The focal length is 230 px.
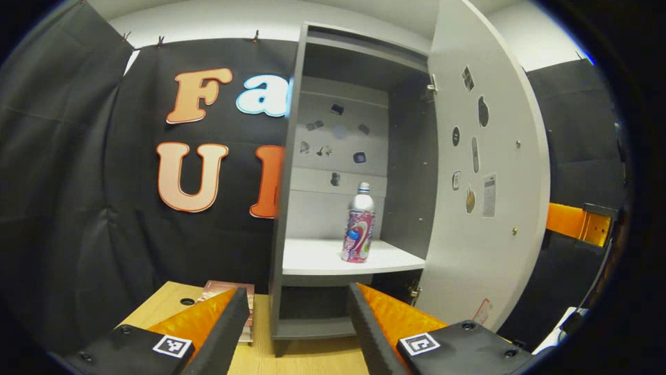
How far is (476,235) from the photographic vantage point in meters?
0.358

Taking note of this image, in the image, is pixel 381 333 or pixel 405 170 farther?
pixel 405 170

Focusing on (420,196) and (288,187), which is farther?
(420,196)

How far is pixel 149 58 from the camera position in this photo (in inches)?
26.94

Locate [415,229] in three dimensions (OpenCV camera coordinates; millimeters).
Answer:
(236, 131, 588)

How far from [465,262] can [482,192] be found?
0.511 ft

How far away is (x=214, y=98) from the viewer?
0.812 metres

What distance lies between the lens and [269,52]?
90.0cm

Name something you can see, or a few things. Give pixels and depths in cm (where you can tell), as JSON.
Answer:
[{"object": "wooden desk", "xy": [311, 373]}, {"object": "white shelf", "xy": [318, 256], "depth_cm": 51.7}]

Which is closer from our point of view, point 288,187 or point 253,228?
point 288,187

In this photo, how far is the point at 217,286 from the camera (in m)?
0.604

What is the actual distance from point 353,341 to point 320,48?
987mm

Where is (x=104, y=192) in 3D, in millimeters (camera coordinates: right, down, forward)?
(-1043, 21, 613)

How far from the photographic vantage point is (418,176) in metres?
0.602

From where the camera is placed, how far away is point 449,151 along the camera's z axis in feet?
1.532

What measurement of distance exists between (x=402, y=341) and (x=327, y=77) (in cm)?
84.2

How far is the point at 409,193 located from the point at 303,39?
562 millimetres

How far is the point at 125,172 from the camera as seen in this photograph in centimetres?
67.9
